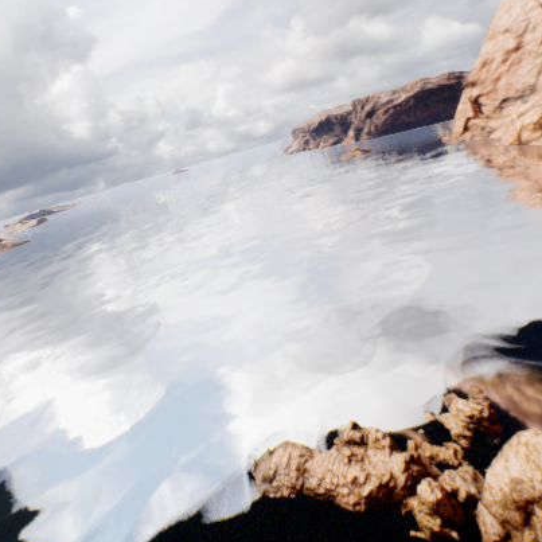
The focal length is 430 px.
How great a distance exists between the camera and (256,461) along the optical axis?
60.9 ft

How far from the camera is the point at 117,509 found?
1784 centimetres

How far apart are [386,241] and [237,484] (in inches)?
1114

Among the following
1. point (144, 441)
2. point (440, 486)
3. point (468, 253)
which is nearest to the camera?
point (440, 486)

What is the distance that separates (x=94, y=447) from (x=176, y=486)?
239 inches

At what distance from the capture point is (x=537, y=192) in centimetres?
4366

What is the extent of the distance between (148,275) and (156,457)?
33577mm

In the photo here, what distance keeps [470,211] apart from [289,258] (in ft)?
58.0

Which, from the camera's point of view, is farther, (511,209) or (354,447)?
(511,209)

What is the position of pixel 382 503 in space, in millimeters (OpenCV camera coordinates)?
(3425, 7295, 15574)

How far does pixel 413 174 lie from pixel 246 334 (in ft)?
165

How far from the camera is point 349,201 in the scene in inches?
2458

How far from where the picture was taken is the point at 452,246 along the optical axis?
118 ft

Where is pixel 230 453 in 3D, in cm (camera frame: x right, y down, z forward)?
(-185, 757, 1941)

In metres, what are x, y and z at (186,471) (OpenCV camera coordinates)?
(-3.67, 8.20, 19.01)

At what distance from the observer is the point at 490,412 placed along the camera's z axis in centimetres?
1743

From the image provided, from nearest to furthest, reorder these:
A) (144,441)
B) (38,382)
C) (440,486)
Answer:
(440,486) < (144,441) < (38,382)

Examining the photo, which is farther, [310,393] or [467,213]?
[467,213]

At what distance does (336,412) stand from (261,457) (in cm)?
393

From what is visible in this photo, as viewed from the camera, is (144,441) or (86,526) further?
(144,441)

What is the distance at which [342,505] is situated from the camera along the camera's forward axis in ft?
52.3

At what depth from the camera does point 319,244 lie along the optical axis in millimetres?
45638

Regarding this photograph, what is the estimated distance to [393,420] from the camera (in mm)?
19236
